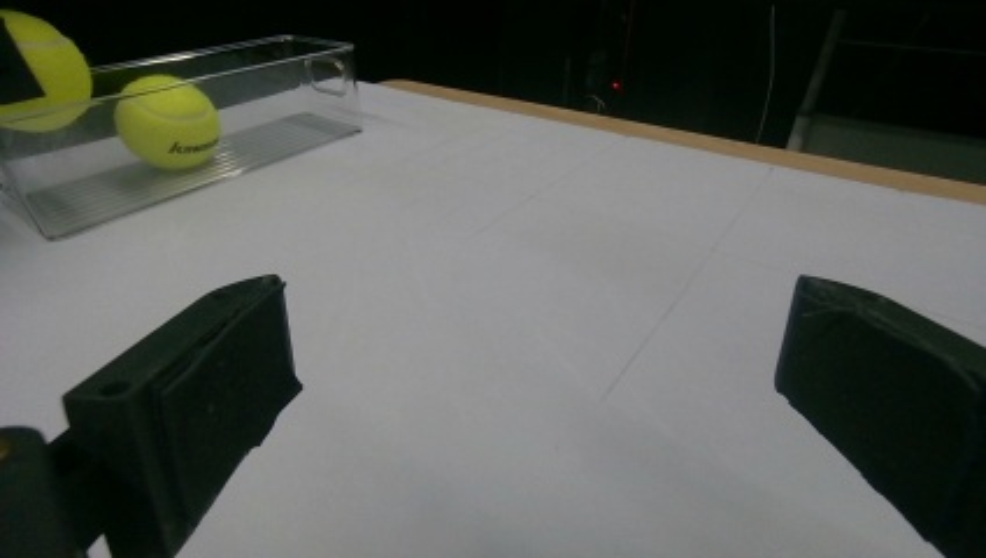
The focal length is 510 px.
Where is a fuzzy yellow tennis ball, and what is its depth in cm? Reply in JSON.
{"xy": [166, 115], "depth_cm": 32.7}
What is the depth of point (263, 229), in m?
0.31
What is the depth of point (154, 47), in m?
0.82
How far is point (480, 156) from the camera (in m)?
0.40
